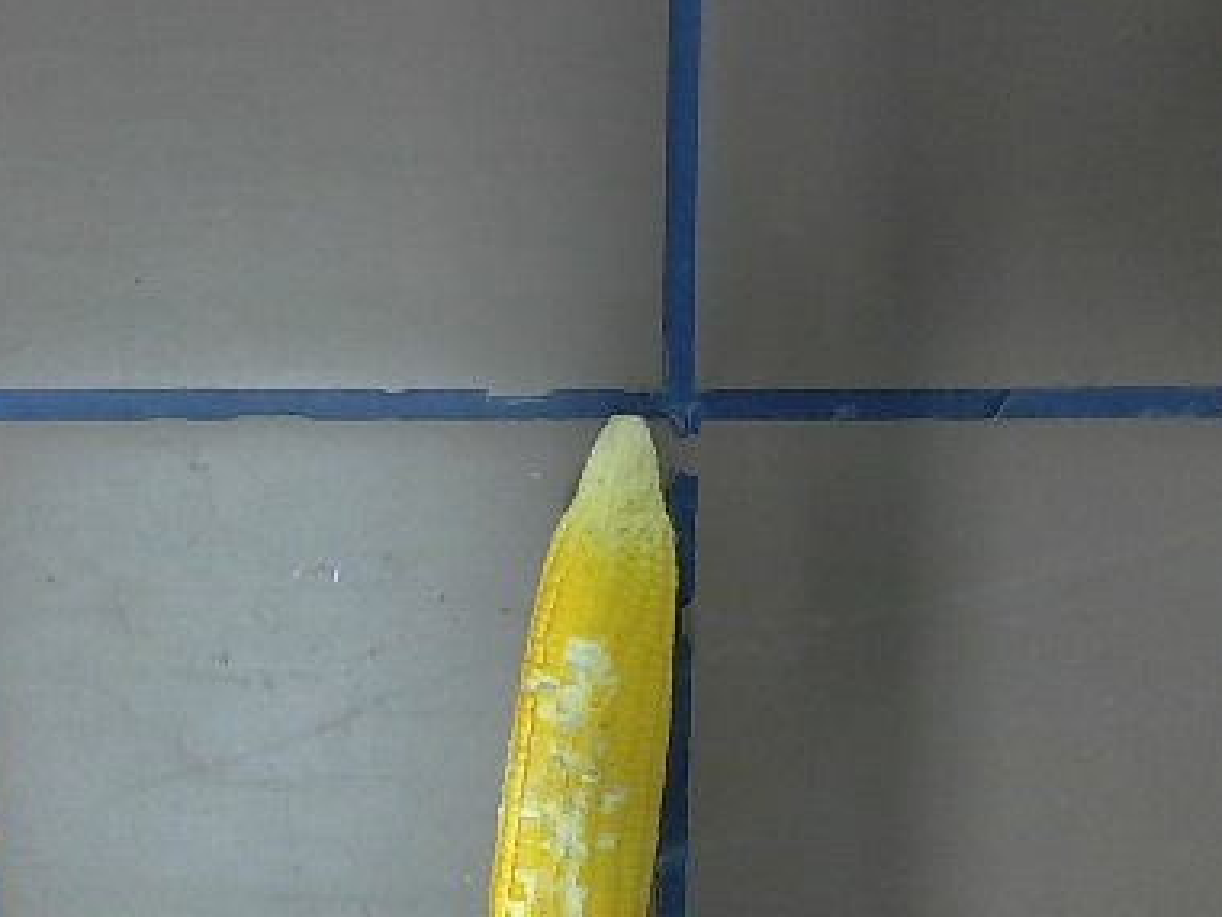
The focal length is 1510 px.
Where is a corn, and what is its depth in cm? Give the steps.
Pixel: (577, 838)
Edge pixels: (520, 694), (667, 715)
Span in the image = sqrt((667 - 520)^2 + (715 - 694)^2) = 148 px
True span: about 4.4 cm
Distance from the camera = focal length * true span / span in the image = 1510 * 4.4 / 148 = 44.9 cm
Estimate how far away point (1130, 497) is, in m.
0.475
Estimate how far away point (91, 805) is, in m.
0.502
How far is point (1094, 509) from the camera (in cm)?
47.6
